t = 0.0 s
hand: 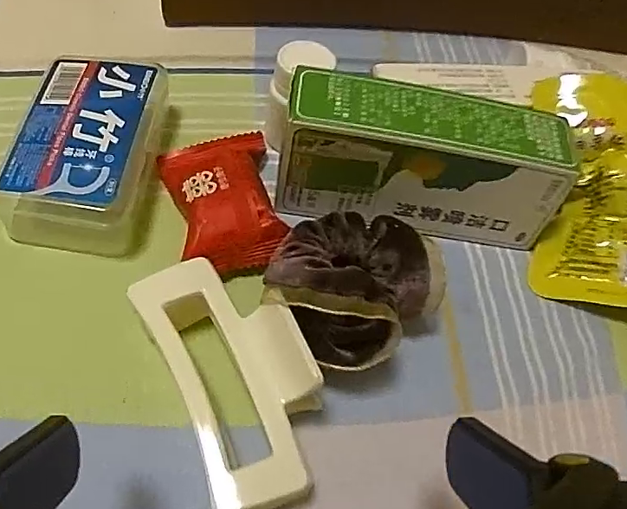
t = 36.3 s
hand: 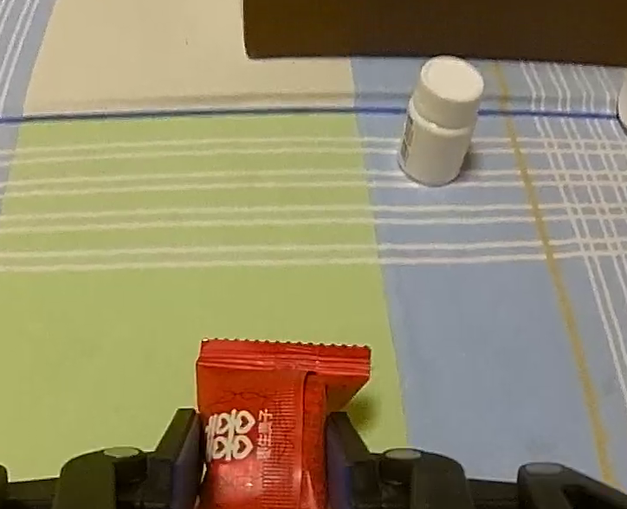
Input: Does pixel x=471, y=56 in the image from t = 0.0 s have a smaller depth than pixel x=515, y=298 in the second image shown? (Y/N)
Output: N
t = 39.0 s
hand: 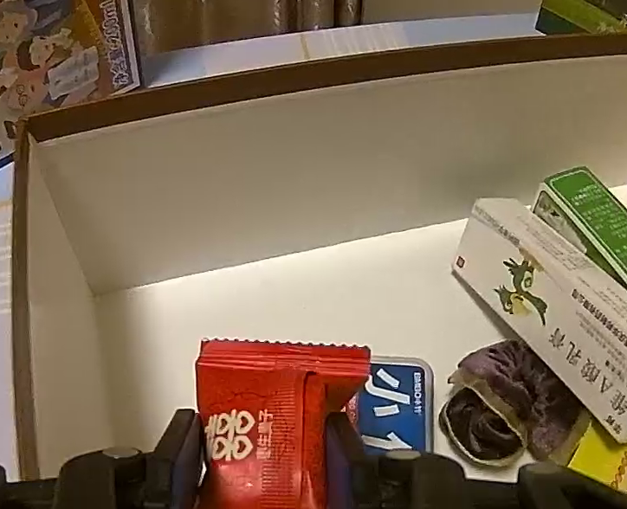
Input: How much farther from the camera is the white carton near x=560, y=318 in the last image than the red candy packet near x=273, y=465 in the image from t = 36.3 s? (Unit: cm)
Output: 11.6 cm
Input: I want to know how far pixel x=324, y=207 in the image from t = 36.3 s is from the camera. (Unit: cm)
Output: Approx. 25.0 cm
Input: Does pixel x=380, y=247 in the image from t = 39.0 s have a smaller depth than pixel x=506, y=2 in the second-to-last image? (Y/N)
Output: N
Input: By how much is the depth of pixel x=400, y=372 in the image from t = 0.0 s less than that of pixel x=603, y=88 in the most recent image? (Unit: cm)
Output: 4.3 cm
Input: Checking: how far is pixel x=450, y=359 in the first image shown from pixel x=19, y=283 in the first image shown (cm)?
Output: Approx. 17.3 cm
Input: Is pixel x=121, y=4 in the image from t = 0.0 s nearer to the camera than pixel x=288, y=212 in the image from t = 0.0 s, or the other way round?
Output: Pixel x=288, y=212 in the image from t = 0.0 s
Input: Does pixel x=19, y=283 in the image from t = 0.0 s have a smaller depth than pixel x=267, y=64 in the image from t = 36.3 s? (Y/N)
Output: Y
